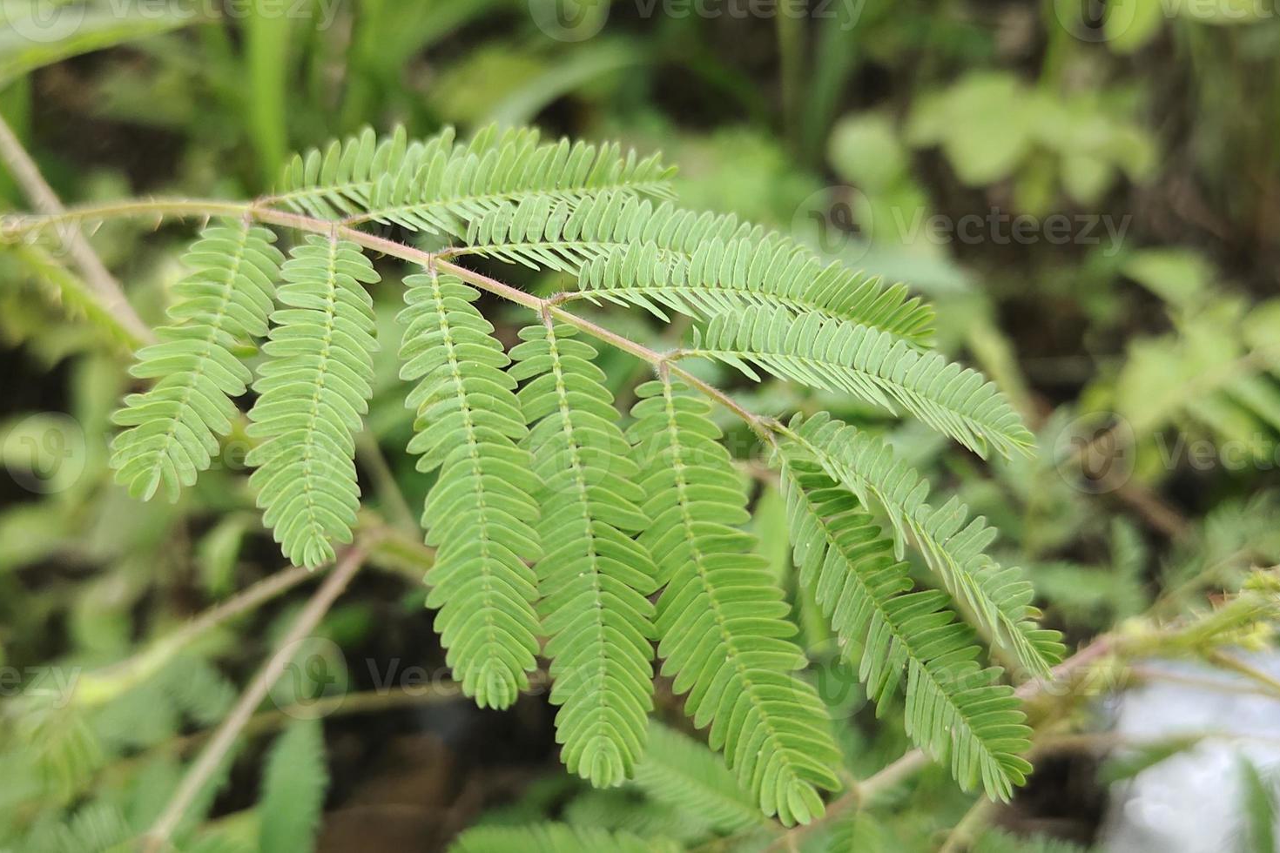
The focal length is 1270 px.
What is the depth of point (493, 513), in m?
0.10
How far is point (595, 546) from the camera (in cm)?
10.5
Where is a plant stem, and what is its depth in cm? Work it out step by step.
Pixel: (387, 251)
Edges: (17, 222), (767, 427)
Span in pixels = sqrt((767 - 17)^2 + (427 - 222)^2) = 778 px
True span ≈ 7.0 cm
Depth = focal length * true span / span in pixels = 1270 * 7.0 / 778 = 11.4 cm
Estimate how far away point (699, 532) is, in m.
0.11
